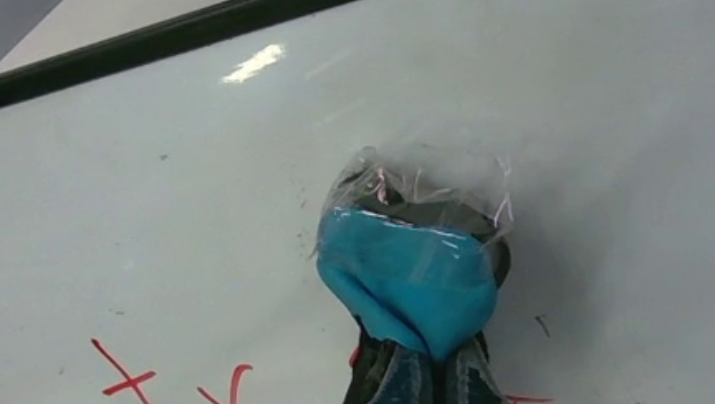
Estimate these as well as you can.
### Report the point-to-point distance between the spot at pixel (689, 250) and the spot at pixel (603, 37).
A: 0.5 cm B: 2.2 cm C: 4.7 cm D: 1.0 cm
C

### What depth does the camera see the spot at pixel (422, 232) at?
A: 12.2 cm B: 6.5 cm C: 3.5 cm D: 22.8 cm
A

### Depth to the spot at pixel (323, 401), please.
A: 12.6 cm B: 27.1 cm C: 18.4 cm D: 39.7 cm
C

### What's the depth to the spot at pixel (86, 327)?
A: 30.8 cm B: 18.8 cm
B

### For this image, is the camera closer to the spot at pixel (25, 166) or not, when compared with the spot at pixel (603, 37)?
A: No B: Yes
A

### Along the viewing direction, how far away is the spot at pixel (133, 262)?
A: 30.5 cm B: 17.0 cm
B

